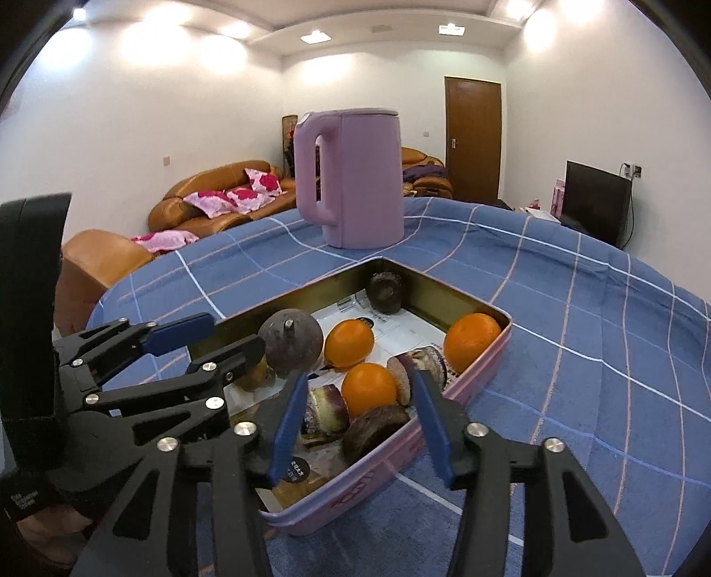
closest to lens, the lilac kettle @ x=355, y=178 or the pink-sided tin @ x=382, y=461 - the pink-sided tin
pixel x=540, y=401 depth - 16.3 cm
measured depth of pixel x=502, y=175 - 348.3 cm
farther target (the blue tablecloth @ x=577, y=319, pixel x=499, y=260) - pixel x=499, y=260
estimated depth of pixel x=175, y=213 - 184.1 cm
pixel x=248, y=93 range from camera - 271.0 cm
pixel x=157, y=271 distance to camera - 33.1 cm
